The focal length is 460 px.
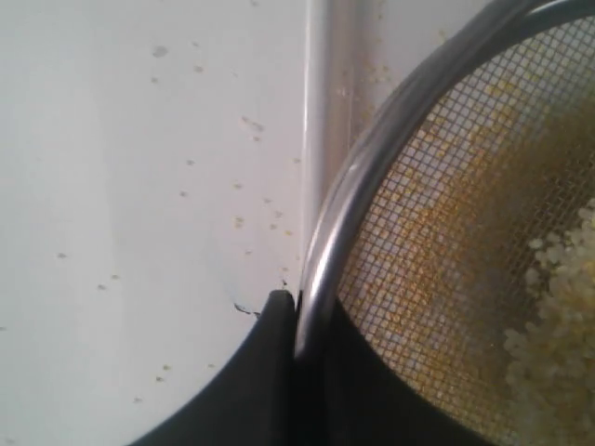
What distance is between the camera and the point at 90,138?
0.152 meters

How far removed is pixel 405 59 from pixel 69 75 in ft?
0.368

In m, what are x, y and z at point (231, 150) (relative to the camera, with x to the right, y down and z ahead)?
(-0.023, -0.018, 0.159)

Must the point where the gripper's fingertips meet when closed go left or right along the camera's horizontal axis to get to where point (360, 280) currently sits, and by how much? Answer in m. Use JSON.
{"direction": "right", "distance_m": 0.022}

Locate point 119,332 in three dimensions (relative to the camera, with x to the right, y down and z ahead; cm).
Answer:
(-6.3, 4.6, 16.4)

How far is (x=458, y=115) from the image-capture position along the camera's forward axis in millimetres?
166

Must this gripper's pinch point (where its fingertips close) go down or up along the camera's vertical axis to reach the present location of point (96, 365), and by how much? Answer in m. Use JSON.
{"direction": "down", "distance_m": 0.027}

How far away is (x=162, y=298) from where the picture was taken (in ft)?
0.540

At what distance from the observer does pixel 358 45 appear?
15.8 centimetres

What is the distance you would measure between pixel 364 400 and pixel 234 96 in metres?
0.113

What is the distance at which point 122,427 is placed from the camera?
171 millimetres

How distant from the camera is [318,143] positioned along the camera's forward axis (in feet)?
0.523

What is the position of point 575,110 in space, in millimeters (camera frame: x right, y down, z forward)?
(101, -33, 168)

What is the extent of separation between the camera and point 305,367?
0.092 m

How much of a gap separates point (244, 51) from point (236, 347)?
107mm

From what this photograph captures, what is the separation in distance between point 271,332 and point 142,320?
89 millimetres

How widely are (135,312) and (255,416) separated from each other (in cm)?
11.1

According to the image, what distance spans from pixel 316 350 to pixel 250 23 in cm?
11.0

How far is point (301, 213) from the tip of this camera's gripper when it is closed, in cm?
5.2

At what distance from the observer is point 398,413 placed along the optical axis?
6.6cm

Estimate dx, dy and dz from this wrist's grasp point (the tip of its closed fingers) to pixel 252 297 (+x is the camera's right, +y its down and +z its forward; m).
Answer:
(-0.018, 0.004, 0.050)

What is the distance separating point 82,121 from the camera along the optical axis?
150mm
